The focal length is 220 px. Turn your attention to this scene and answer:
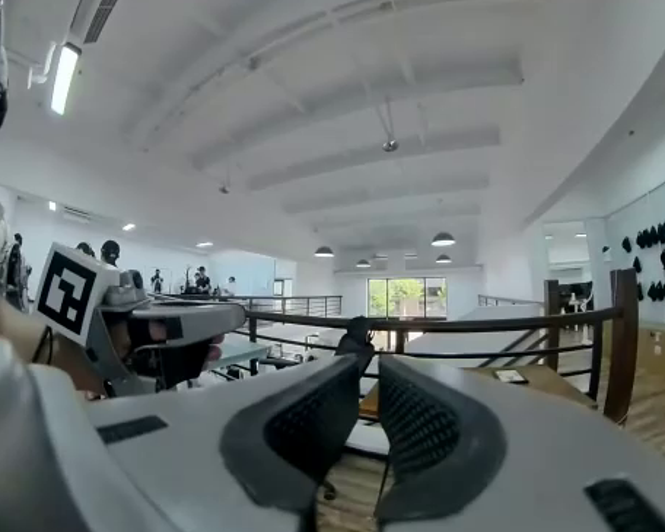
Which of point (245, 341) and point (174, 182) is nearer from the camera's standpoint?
point (245, 341)

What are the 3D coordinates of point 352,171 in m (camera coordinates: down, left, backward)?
(-1.964, -0.371, -4.308)

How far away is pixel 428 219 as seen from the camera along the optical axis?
5.674 meters

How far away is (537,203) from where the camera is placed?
6.062 ft

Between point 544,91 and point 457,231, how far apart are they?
5070mm

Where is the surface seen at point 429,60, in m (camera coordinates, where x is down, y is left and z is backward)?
(-2.268, -0.985, -1.672)

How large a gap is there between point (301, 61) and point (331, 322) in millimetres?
2740

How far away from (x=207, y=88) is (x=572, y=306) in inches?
321.77

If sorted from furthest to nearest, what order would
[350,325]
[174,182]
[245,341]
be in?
1. [174,182]
2. [245,341]
3. [350,325]

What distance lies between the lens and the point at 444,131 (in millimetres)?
2884

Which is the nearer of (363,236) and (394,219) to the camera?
(394,219)

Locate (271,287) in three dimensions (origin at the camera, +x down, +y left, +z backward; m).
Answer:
(0.615, 1.682, -6.180)

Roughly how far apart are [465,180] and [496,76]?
2.838 m

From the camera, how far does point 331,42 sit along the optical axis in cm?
165.0

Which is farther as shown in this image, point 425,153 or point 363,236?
point 363,236

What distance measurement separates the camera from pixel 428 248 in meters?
6.094

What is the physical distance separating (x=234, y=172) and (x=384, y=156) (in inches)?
130.86

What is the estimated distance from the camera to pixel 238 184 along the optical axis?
5.036 metres

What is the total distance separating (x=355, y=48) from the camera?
1.697 metres

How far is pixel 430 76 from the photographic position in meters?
1.880

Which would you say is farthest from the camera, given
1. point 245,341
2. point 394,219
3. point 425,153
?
point 394,219

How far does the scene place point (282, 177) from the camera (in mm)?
4648

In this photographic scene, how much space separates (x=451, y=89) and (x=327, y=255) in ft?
14.970
